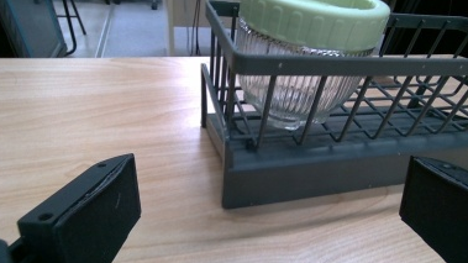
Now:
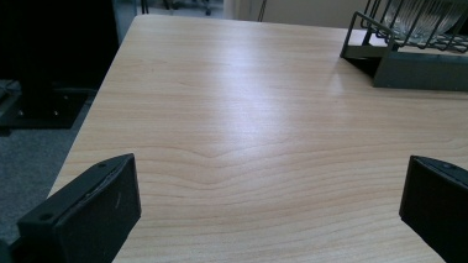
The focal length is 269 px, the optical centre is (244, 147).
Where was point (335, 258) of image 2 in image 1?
out of view
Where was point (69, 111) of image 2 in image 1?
out of view
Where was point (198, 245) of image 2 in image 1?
out of view
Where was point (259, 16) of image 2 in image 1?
[197, 15]
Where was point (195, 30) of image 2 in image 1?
out of view
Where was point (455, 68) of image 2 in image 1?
[360, 164]
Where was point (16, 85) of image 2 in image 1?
out of view
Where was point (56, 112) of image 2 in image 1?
out of view
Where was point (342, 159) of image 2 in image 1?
out of view
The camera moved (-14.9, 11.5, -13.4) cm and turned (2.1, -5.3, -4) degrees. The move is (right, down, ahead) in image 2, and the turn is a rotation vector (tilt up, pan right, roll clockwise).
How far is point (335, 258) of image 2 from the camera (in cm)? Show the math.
In image 1: out of view, so can't triangulate
Estimated depth ≈ 13.9 cm
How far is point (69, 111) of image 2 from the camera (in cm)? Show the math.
In image 1: out of view, so can't triangulate
Estimated depth ≈ 119.7 cm
